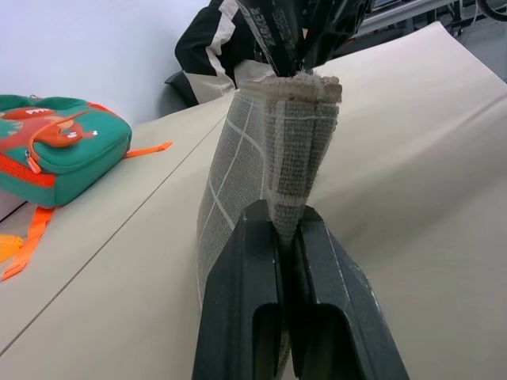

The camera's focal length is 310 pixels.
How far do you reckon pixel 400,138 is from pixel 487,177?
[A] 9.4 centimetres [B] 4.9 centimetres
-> A
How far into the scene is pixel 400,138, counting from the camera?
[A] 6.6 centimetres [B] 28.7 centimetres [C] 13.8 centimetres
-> B
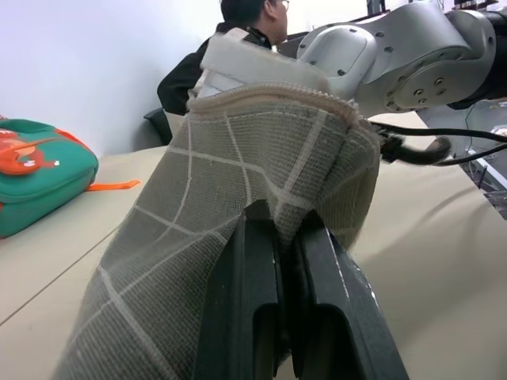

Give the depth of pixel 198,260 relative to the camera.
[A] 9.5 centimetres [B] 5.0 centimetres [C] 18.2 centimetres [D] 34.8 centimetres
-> A
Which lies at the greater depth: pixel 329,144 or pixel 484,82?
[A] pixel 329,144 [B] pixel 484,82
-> B
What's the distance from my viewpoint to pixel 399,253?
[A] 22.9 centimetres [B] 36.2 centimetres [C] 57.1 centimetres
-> A
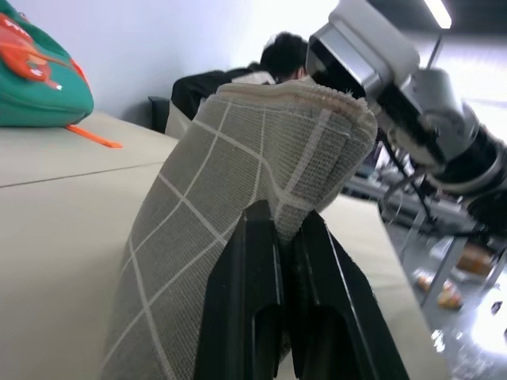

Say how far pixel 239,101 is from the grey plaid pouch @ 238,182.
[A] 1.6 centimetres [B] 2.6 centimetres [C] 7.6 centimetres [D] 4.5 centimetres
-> D
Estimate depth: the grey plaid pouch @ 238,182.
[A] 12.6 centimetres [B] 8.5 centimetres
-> A
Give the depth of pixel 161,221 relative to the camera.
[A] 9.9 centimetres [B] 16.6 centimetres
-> B
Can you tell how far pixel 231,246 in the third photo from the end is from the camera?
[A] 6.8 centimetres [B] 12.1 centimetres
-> A
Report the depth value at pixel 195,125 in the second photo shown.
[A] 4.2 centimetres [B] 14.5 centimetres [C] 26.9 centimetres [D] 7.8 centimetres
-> B
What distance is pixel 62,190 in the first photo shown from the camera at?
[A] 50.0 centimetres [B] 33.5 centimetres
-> A
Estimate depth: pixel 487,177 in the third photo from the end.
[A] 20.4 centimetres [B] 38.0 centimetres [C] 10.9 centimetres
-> A
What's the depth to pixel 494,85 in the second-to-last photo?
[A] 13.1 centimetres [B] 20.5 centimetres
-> B
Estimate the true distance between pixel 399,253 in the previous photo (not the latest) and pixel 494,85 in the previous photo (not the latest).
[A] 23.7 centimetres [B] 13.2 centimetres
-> B
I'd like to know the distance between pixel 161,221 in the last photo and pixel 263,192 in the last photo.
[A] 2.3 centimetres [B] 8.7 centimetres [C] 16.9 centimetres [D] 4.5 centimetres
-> B
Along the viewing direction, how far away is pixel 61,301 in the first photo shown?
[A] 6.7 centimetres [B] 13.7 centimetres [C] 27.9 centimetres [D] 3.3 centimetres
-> C
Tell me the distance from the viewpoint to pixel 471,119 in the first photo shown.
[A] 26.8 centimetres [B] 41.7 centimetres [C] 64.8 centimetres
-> A
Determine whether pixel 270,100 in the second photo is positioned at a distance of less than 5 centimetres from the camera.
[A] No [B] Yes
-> A
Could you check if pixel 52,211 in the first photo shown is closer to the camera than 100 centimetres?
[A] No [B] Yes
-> B
